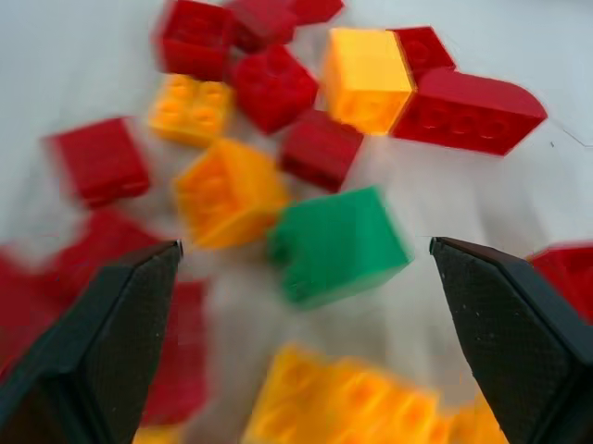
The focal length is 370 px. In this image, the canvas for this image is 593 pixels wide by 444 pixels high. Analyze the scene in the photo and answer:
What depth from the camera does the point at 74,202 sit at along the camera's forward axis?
0.146 meters

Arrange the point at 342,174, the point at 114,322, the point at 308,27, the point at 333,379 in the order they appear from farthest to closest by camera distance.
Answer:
the point at 308,27 > the point at 342,174 > the point at 333,379 > the point at 114,322

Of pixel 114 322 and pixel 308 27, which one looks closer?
pixel 114 322

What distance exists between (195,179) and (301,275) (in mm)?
54

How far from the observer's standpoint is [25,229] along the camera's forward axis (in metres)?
0.139

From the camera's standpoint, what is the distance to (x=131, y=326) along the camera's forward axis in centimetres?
7.0

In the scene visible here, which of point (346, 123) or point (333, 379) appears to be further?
point (346, 123)

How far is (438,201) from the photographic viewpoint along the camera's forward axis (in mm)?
169

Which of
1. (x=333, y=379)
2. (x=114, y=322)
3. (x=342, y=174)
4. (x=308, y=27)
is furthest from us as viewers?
(x=308, y=27)

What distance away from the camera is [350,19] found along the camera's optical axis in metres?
0.221

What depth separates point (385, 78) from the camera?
0.161m

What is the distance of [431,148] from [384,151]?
0.025 m

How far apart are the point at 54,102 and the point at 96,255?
9.9 centimetres

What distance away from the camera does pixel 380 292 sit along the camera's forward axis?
14.5cm

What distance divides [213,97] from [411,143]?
3.88 inches

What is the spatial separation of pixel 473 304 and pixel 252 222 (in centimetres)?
7.7

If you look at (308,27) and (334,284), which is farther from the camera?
(308,27)

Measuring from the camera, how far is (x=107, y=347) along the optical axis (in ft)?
0.202

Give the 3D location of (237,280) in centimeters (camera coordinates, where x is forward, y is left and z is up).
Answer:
(13.9, 2.0, -2.3)

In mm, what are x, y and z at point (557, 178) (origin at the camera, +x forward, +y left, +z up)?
(185, -136, 22)

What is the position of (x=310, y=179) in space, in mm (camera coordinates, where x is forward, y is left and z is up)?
(160, -8, 18)

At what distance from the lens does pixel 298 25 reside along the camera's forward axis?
20.8 centimetres

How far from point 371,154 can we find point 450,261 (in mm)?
91
